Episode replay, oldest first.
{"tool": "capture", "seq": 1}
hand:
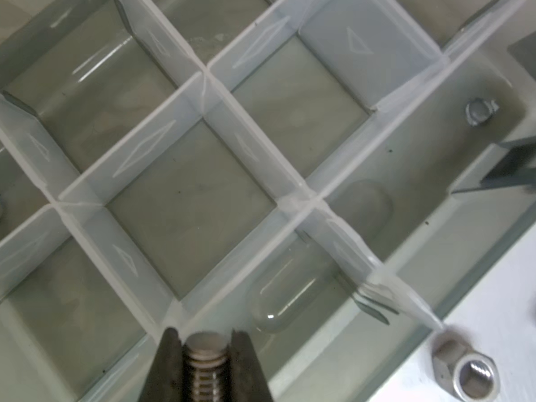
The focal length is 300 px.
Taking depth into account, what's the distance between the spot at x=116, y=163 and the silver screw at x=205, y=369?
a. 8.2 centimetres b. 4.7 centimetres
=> a
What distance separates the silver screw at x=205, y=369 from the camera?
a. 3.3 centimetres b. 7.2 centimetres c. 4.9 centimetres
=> b
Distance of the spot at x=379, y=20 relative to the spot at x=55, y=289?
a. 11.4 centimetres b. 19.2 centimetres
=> b
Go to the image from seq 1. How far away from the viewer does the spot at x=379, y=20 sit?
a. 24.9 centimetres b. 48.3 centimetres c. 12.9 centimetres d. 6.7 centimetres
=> c
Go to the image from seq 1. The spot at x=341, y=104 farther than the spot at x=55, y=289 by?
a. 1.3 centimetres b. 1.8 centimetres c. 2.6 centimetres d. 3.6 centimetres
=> d
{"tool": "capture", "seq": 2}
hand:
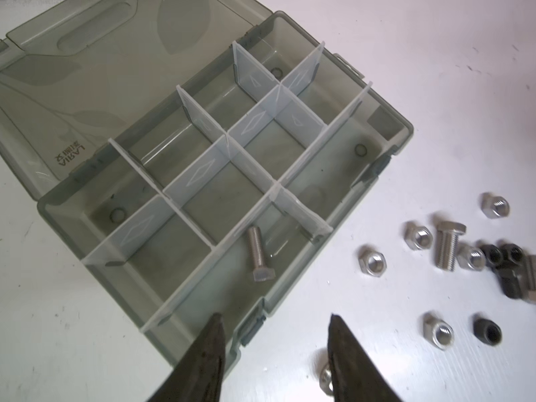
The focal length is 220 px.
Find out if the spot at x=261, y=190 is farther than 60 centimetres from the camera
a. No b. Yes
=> a
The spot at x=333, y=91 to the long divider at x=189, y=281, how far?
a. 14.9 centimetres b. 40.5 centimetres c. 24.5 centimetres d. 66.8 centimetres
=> c
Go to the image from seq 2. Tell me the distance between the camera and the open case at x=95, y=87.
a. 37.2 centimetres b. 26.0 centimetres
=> b
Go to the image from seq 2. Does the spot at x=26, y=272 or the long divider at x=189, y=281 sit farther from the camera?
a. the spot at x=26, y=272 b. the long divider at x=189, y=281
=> a
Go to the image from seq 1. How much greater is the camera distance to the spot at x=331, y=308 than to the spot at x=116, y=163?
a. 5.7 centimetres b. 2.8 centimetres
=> a
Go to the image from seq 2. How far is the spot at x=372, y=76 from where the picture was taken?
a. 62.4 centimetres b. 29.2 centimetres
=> b
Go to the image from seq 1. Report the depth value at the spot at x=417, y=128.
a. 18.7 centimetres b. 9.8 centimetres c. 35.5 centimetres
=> a
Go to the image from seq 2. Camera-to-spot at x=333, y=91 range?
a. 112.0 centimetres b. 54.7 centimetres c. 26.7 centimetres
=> c
